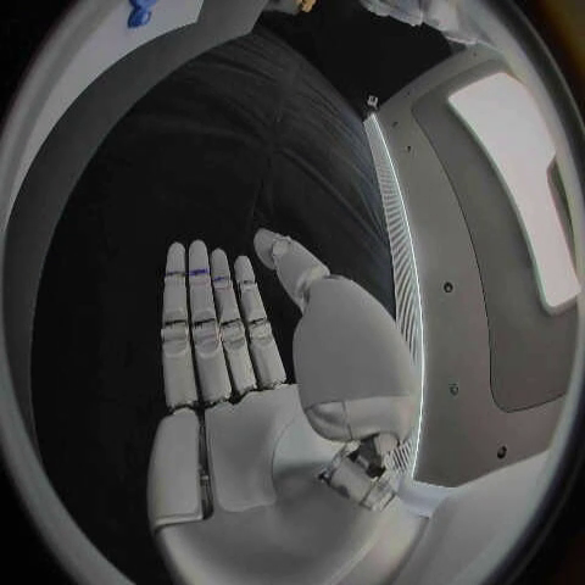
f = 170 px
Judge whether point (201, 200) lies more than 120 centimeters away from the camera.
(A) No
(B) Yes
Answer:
A
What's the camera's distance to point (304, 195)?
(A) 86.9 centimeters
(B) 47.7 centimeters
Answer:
A
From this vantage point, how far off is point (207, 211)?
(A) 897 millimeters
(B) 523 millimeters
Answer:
B
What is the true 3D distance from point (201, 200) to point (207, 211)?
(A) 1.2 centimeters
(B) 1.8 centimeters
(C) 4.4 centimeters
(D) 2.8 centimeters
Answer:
C
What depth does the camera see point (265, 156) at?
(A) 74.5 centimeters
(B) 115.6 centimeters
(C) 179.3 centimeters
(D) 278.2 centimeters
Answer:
A
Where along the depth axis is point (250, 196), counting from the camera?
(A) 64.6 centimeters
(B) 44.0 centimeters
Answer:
A
